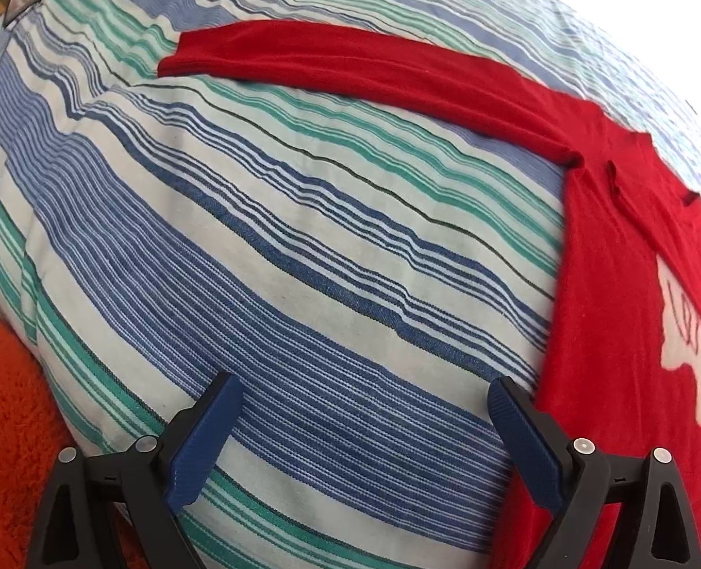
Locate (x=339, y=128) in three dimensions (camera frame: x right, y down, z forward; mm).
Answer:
(-7, -86, 160)

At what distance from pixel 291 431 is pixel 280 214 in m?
0.088

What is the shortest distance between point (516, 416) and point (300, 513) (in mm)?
81

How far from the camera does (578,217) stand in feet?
0.521

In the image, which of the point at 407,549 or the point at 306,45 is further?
the point at 306,45

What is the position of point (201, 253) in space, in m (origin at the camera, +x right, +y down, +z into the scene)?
(-0.062, -0.013, 0.120)

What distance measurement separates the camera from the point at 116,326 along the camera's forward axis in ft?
0.323

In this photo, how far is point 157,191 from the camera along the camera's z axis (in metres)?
0.128

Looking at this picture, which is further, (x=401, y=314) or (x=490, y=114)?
(x=490, y=114)

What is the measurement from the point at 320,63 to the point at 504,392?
8.75 inches

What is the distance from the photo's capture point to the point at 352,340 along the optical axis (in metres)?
0.116

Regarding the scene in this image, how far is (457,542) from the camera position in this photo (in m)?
0.088

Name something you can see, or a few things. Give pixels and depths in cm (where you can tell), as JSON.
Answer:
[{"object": "orange fluffy rug", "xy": [0, 412]}, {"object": "striped bedspread", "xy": [289, 257], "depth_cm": 12.6}]

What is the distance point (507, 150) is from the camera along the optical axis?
177 millimetres

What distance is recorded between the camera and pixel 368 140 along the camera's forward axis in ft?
0.523

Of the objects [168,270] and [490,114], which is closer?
[168,270]

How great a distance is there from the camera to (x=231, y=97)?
0.161 metres

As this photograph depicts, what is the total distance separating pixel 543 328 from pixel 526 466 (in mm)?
77
